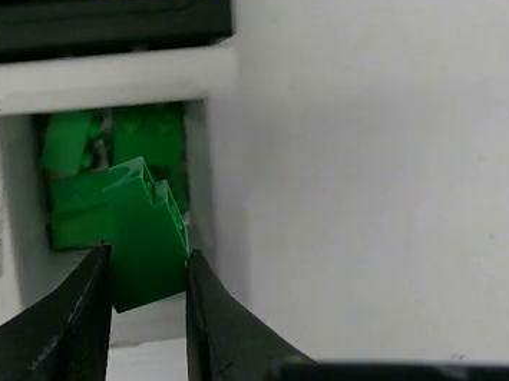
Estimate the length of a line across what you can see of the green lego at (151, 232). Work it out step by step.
Actual size: about 1.8 cm
Endpoints: (114, 236), (185, 230)
Size in the image = sqrt((185 - 114)^2 + (236 - 230)^2) = 71 px
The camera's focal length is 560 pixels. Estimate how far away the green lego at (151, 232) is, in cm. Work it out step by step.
Depth = focal length * actual size / size in the image = 560 * 1.8 / 71 = 14.2 cm
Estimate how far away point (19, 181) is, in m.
0.223
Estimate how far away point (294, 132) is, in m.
0.335
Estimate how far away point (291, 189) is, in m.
0.341
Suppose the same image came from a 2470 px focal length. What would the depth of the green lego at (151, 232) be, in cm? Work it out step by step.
Depth = focal length * actual size / size in the image = 2470 * 1.8 / 71 = 62.6 cm
